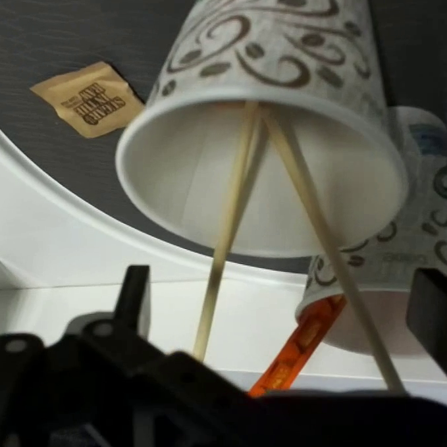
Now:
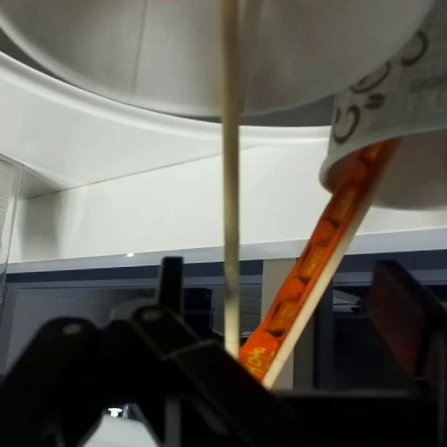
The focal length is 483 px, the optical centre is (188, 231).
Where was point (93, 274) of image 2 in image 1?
hidden
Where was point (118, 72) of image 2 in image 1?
[173, 202]
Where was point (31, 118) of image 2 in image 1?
[23, 217]
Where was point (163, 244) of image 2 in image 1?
hidden
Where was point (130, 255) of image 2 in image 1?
hidden
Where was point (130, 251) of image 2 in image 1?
hidden
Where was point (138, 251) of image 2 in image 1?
hidden
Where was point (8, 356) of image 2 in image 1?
out of view
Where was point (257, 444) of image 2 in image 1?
on the gripper
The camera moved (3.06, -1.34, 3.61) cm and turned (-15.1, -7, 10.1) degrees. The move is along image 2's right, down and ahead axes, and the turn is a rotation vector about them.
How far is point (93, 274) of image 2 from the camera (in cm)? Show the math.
Same point in image 1: hidden, so can't triangulate
Depth: about 94.7 cm
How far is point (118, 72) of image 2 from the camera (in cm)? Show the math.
Same point in image 1: (173, 202)
Lens distortion: small
Without the rotation = (173, 202) rotated by (15.1, 7, -10.1) degrees = (216, 67)
Parallax in x = 216 - 118 = 98 px
Pixels from centre = 216 - 188 = 28 px
Depth = (focal length * move right - pixels from centre * move ahead) / parallax = (483 * 3.06 - 28 * 3.61) / 98 = (1477.98 - 101.08) / 98 = 1376.9 / 98 = 14.1 cm
